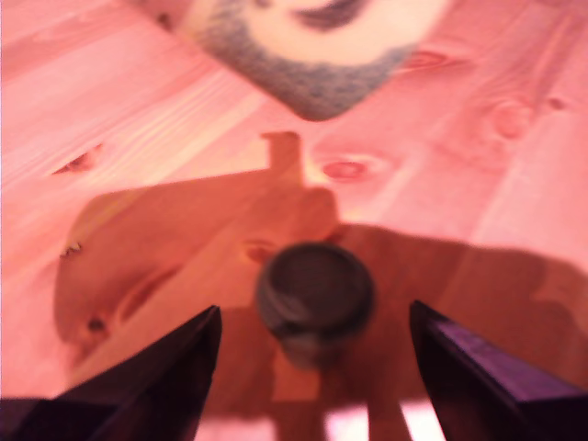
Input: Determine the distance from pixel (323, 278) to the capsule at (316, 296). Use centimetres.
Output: 0.6 cm
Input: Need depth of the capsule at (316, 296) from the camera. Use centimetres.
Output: 12.2 cm
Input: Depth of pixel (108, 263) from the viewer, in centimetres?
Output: 17.7 cm
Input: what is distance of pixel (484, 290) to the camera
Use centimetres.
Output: 17.2 cm
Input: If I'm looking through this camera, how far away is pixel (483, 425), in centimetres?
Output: 8.8 cm
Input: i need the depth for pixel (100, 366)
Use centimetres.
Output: 14.9 cm
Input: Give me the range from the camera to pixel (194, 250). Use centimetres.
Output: 18.2 cm
